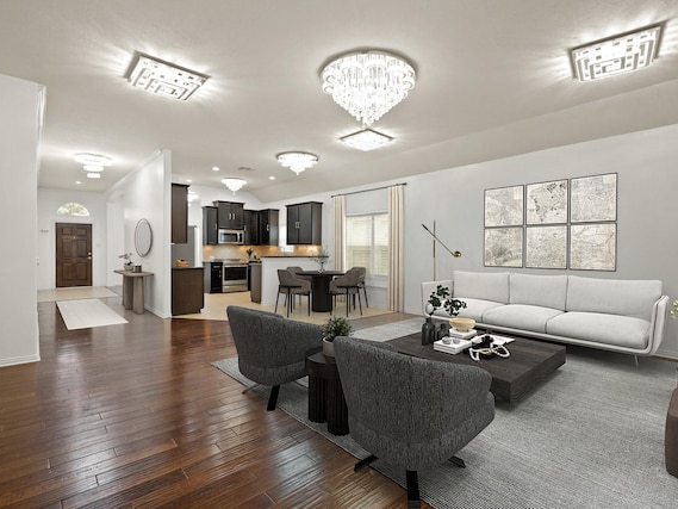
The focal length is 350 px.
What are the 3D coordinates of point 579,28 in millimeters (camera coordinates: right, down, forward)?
(1968, -1850, 2765)

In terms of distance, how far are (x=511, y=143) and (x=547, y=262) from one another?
1.96 m

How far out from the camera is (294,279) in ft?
23.9

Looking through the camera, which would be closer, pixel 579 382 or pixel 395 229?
pixel 579 382

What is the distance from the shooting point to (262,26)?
2.92m

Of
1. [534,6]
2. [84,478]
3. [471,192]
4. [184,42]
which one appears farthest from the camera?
[471,192]

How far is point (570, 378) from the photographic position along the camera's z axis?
356cm

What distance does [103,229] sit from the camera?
39.2ft

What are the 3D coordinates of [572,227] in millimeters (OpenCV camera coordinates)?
(3505, -412, 5081)

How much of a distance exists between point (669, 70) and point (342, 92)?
3315 millimetres

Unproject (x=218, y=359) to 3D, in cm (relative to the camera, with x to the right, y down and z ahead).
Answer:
(-145, 127, 428)

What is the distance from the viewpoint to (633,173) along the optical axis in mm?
4521

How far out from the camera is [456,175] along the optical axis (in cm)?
657

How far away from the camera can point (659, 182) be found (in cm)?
431

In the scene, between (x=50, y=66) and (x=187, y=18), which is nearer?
(x=187, y=18)

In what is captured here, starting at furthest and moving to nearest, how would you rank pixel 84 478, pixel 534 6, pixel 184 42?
pixel 184 42
pixel 534 6
pixel 84 478

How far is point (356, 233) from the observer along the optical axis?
8.77m

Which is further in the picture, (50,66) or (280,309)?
(280,309)

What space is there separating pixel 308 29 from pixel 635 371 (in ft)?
15.9

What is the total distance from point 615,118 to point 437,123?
222 centimetres

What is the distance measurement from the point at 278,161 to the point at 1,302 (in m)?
4.92

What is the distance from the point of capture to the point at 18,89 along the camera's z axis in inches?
159

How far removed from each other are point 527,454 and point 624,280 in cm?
347
